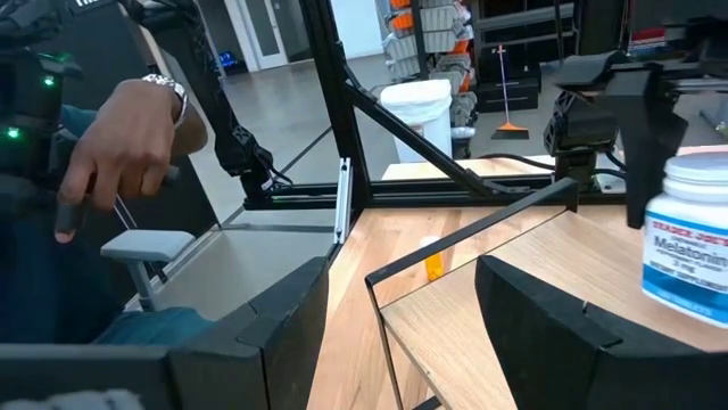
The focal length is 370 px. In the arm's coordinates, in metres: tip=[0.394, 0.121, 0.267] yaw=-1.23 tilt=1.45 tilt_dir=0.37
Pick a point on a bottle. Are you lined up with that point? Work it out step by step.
Bottle: pixel (686, 216)
Spot straight below the gripper: below the image
Error right in the image ≈ 0.141 m
Error up in the image ≈ 0.072 m
Image right, in the arm's axes = (cos(yaw), sin(yaw)) = (cos(-1.23), sin(-1.23)) = (0.334, -0.942)
Image up, in the arm's axes = (-sin(yaw), cos(yaw)) = (0.942, 0.334)
Move = error right × image right + error up × image up = 0.141 × (0.334, -0.942) + 0.072 × (0.942, 0.334) = (0.115, -0.109) m
New position = tip + move = (0.394, 0.121) + (0.115, -0.109) = (0.509, 0.012) m
Length of the move = √(0.115² + (-0.109)²) = 0.158 m
Lined up (within 0.02 m)? 0.158 ≥ 0.02, so no
